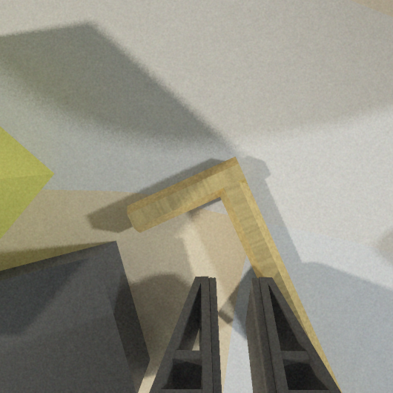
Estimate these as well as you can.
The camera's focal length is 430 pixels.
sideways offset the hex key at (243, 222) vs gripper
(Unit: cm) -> 0.3 centimeters to the right.
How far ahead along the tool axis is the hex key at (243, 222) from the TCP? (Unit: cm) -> ~1.2 centimeters.
